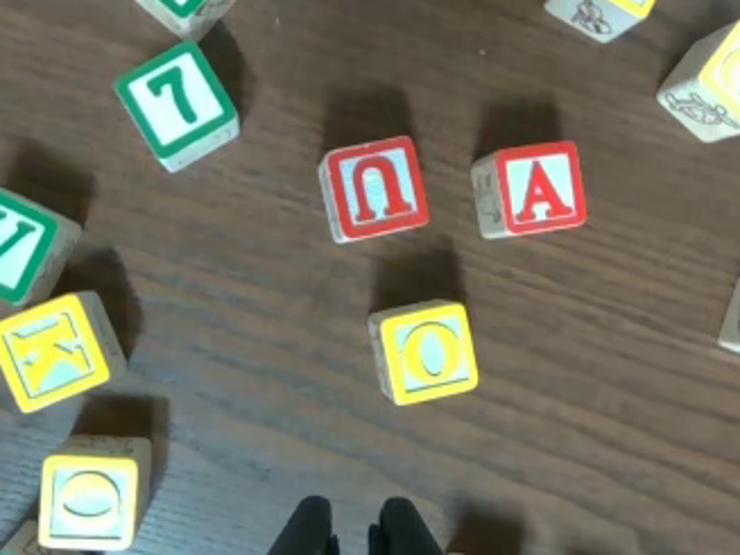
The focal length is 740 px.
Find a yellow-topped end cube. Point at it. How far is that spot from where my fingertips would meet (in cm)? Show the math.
Where the fingertips would meet: at (341, 540), depth ≈ 9.5 cm
Yellow-topped end cube: at (100, 467), depth ≈ 23.4 cm
Forward = object depth − fingertip depth = 23.4 − 9.5 = 13.9 cm
Right of the fingertips ≈ -7.8 cm
Down from the fingertips ≈ 2.6 cm
Straight-line distance = √(forward² + right² + down²) = √(13.9² + (-7.8)² + 2.6²) = 16.1 cm
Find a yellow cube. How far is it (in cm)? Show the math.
Position in the image: (422, 338)
Opposite edges: (375, 361), (471, 342)
Span in pixels = √((471 − 375)² + (361 − 342)²) = 98 px
Real span ≈ 3.3 cm
Depth = focal length × real span ÷ span in pixels = 740 × 3.3 ÷ 98 = 24.9 cm
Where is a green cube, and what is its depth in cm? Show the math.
Position in the image: (170, 89)
Opposite edges: (141, 129), (219, 84)
Span in pixels = √((219 − 141)² + (129 − 84)²) = 90 px
Real span ≈ 2.9 cm
Depth = focal length × real span ÷ span in pixels = 740 × 2.9 ÷ 90 = 23.8 cm
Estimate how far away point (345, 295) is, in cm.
27.4
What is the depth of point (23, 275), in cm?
23.0
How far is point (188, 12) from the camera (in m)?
0.236
